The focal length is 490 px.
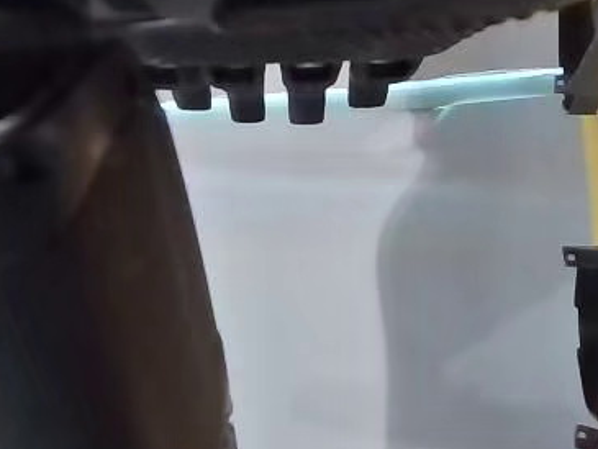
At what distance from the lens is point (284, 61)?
10.8cm

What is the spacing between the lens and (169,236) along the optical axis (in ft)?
0.19

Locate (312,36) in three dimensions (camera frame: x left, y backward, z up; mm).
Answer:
(-3, -93, 36)

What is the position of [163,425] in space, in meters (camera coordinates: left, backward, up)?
(0.016, -0.059, -0.023)

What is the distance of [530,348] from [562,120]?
9.0 centimetres

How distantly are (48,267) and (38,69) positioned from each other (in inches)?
2.09

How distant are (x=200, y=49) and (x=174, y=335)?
6.1 centimetres

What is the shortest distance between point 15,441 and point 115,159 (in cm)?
3.2

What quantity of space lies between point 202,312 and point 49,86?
49 mm

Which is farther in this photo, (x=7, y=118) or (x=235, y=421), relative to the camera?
(x=235, y=421)

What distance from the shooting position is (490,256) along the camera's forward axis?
20.5cm

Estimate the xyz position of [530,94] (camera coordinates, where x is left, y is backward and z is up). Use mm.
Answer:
(-65, -149, 38)

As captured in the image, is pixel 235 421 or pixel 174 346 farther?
pixel 235 421

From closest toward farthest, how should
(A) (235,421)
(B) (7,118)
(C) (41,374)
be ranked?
(C) (41,374) → (B) (7,118) → (A) (235,421)

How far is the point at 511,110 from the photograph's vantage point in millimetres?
151

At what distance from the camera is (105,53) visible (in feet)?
0.29

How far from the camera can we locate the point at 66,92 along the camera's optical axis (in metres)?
0.08

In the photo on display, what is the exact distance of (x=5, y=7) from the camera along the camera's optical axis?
0.08 metres

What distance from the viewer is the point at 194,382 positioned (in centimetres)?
6.3

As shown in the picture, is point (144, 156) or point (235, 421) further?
point (235, 421)

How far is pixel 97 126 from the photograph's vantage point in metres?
0.08

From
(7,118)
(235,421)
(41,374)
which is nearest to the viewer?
(41,374)

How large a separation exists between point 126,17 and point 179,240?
0.05m
